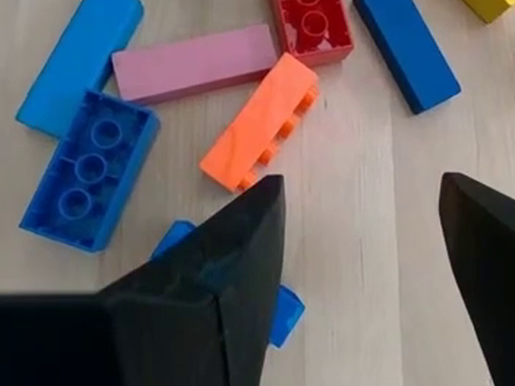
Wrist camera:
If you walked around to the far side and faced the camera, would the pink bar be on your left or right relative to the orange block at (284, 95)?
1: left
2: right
2
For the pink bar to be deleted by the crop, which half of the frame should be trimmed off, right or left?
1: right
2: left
2
